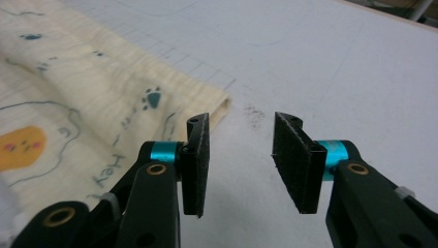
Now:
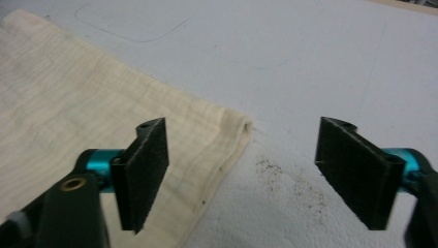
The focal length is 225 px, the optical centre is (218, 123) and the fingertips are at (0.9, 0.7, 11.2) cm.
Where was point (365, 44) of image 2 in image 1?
[343, 37]
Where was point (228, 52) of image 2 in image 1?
[229, 30]
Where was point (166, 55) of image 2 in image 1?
[176, 27]
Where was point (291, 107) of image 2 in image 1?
[277, 75]
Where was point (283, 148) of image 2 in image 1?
[267, 101]
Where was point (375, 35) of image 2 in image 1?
[353, 32]
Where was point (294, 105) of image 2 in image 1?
[279, 74]
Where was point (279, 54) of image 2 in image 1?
[272, 36]
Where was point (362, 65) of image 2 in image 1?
[338, 52]
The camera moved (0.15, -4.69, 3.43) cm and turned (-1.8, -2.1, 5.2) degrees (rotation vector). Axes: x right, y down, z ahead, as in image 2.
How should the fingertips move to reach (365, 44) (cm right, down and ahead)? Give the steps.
Same point in image 1: (343, 37)
Lens distortion: small
With the camera's turn undone = (343, 37) rotated by (1.8, 2.1, -5.2) degrees = (347, 15)
Disparity in y = 15 - 44 = -29 px
Pixels from centre = 15 - 123 = -108 px
Depth = (focal length · move down - pixels from centre · move ahead) / disparity = (225 · (-4.69) - (-108) · 3.43) / (-29) = (-1055.25 - (-370.44)) / (-29) = -684.81 / (-29) = 23.6 cm
Right of the camera = (x - centre x) · depth / focal length = (365 - 218) · 23.6 / 225 = 15.4 cm
Down from the camera = (y - centre y) · depth / focal length = (44 - 123) · 23.6 / 225 = -8.3 cm
Offset = (right, down, depth) - fingertips = (15.4, -8.3, 23.6) - (0.9, 0.7, 11.2) = (14.5, -9.0, 12.4) cm
Between the fingers? no
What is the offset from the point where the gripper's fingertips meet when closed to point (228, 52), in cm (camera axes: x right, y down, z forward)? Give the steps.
Same point in image 1: (229, 30)
Lens distortion: small
With the camera's turn undone = (229, 30) rotated by (1.8, 2.1, -5.2) degrees = (229, 20)
Disparity in y = 20 - 52 = -32 px
Pixels from centre = 20 - 123 = -103 px
Depth = (focal length · move down - pixels from centre · move ahead) / disparity = (225 · (-4.69) - (-103) · 3.43) / (-32) = (-1055.25 - (-353.29)) / (-32) = -701.96 / (-32) = 21.9 cm
Right of the camera = (x - centre x) · depth / focal length = (228 - 218) · 21.9 / 225 = 1.0 cm
Down from the camera = (y - centre y) · depth / focal length = (52 - 123) · 21.9 / 225 = -6.9 cm
Offset = (right, down, depth) - fingertips = (1.0, -6.9, 21.9) - (0.9, 0.7, 11.2) = (0.1, -7.6, 10.7) cm
Between the fingers? no
